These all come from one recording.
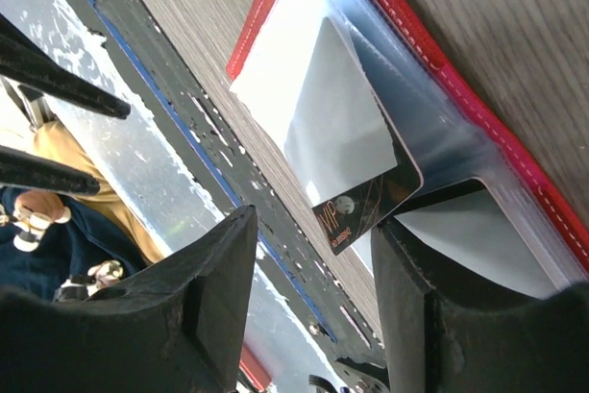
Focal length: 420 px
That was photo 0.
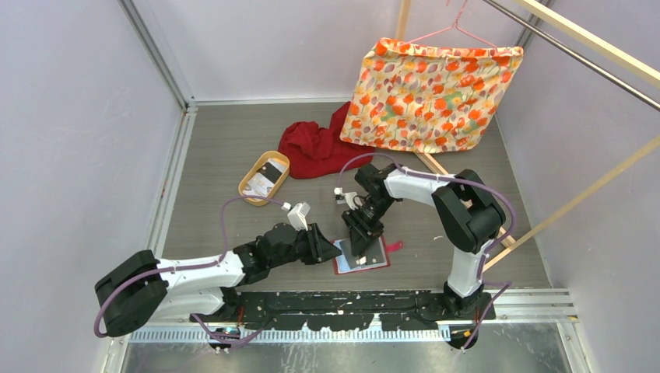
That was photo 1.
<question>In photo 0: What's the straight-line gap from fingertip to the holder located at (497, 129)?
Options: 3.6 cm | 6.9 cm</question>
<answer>6.9 cm</answer>
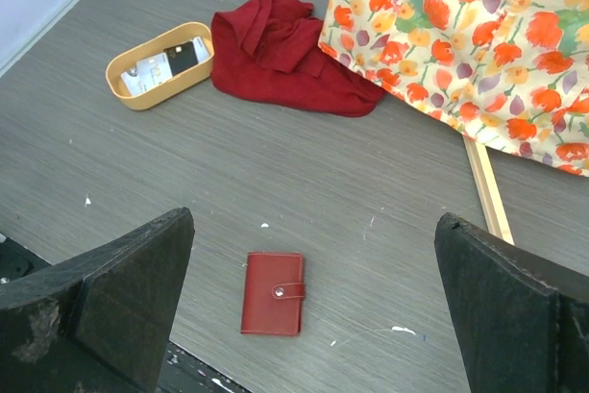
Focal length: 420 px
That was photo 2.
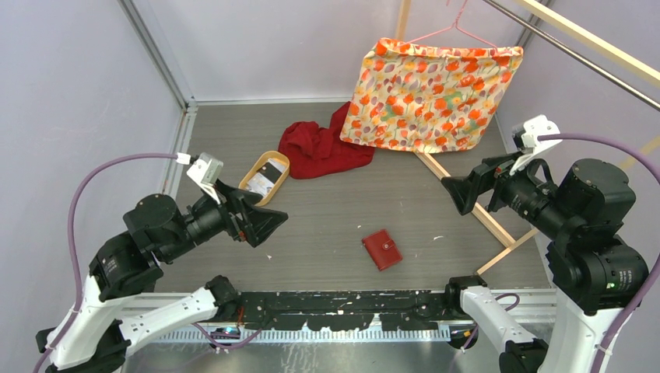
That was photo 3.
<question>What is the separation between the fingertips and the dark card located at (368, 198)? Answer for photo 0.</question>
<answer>2.5 cm</answer>
